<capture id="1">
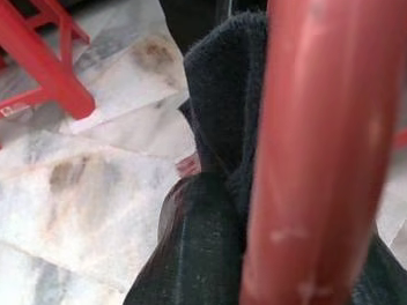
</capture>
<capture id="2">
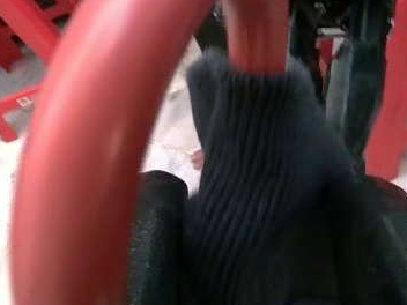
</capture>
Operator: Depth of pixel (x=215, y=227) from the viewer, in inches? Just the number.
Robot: 2.8
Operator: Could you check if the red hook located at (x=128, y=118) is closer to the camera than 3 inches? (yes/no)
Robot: yes
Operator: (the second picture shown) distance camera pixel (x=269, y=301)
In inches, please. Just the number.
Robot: 3.0
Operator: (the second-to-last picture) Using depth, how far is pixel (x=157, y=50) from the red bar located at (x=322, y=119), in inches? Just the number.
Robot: 50.1
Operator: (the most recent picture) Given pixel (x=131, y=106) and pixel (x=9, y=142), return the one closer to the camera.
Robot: pixel (x=131, y=106)
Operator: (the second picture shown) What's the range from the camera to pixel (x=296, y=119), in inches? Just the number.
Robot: 2.8
